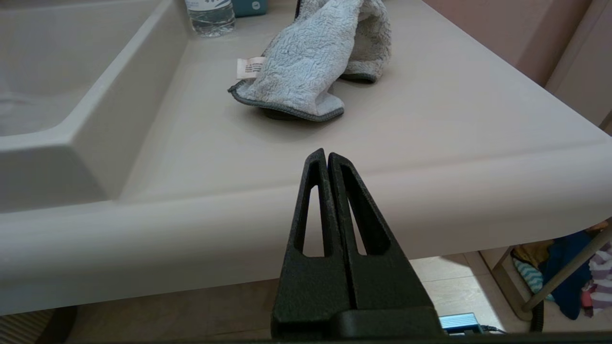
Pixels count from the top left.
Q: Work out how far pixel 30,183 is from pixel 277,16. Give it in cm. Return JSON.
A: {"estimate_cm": 40.4}
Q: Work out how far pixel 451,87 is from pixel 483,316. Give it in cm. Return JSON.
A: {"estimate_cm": 86.9}
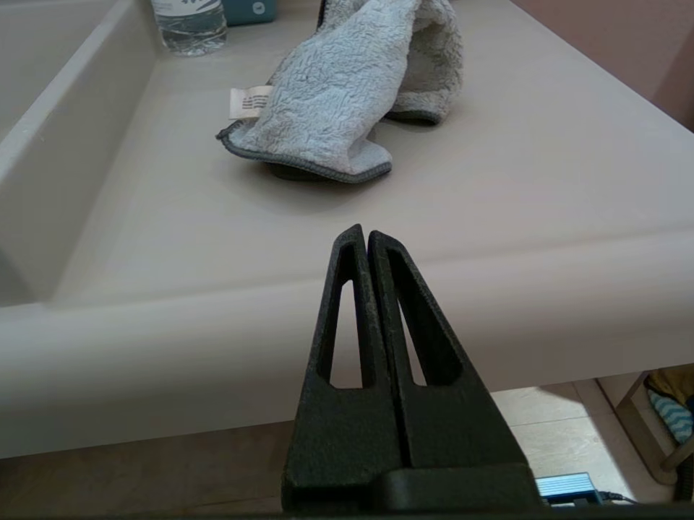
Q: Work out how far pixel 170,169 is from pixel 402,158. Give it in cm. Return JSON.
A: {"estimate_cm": 14.9}
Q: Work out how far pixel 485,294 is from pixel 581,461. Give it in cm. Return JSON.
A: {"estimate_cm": 91.3}
